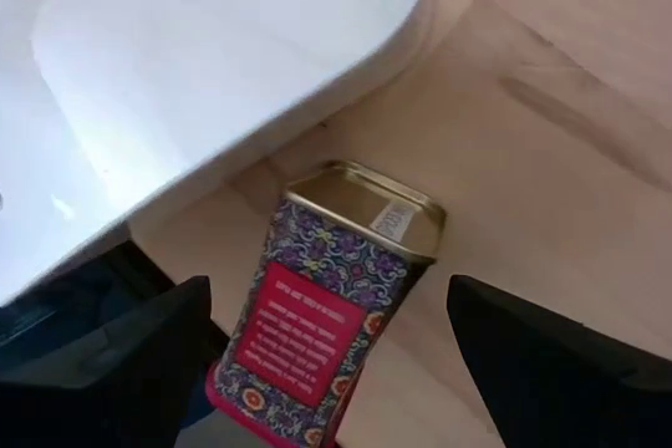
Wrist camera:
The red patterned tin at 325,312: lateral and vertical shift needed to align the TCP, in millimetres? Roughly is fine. left: 4, down: 4
